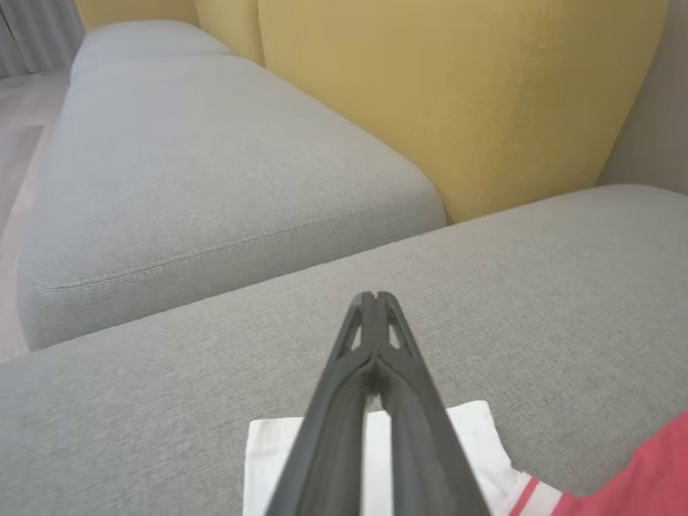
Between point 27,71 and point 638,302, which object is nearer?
point 638,302

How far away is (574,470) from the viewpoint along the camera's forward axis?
6.78 inches

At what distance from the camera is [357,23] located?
725 millimetres

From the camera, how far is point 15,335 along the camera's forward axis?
74.7 cm

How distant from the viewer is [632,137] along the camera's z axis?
1.969ft

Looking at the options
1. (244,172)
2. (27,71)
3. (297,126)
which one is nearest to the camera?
(244,172)

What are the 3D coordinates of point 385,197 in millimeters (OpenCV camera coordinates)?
(61, -87, 517)

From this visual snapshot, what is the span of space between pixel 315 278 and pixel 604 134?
0.568 metres

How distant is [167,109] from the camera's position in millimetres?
718

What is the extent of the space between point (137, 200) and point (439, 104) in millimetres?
460

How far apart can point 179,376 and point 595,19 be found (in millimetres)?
604

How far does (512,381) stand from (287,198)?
1.172 feet

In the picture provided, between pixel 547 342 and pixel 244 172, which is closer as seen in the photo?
pixel 547 342

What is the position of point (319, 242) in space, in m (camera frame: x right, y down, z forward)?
(-0.031, -0.020, 0.469)

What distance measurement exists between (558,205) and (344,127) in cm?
42.3

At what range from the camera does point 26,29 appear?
8.082 ft

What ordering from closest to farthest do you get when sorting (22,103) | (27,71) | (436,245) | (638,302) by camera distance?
1. (638,302)
2. (436,245)
3. (22,103)
4. (27,71)

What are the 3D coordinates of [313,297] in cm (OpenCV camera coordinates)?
(-2.5, 3.3, 30.0)

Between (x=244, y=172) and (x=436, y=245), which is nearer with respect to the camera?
(x=436, y=245)

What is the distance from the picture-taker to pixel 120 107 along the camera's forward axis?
742 mm

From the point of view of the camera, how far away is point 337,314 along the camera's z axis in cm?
27.4

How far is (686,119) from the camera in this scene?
52.3 cm

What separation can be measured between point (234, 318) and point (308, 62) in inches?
34.99
